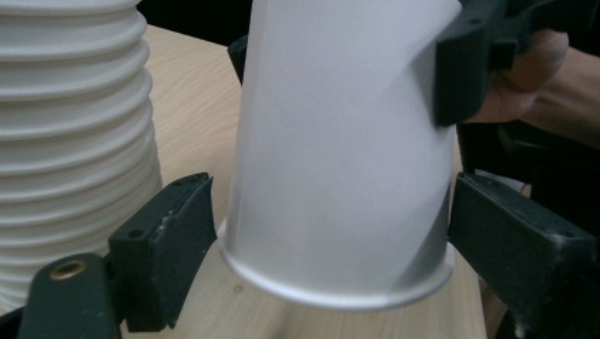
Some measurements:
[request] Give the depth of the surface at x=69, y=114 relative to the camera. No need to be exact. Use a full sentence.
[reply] The surface at x=69, y=114 is at a depth of 100mm.
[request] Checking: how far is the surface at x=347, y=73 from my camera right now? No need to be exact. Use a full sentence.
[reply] From where the picture was taken, the surface at x=347, y=73 is about 74mm away.
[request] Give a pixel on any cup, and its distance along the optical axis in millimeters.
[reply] x=341, y=155, 79mm
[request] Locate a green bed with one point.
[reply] I can't spot any green bed.
